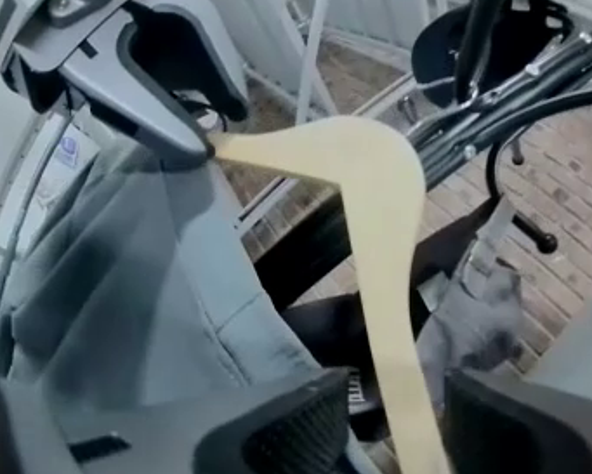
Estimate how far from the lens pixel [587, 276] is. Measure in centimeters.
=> About 36.9 centimeters.
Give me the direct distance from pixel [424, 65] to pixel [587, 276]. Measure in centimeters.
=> My estimate is 64.7 centimeters.
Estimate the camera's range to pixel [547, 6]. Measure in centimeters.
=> That's 18.2 centimeters.
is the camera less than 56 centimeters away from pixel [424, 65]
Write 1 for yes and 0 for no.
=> 1
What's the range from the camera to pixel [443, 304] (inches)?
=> Roughly 5.5 inches.
